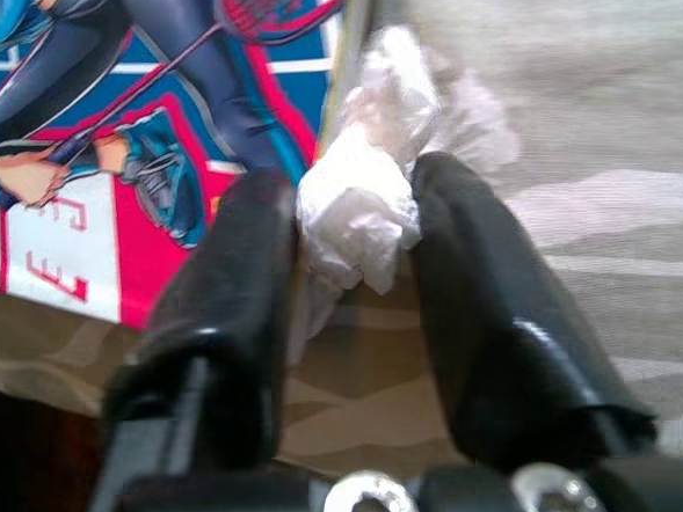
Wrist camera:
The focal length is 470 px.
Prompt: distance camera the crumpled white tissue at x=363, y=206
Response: 9.3cm.

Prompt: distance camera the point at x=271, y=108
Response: 10.8cm.

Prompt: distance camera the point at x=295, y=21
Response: 10.7cm.

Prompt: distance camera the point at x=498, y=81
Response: 10.2cm.

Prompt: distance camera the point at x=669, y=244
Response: 9.3cm.

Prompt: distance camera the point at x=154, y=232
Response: 12.1cm.

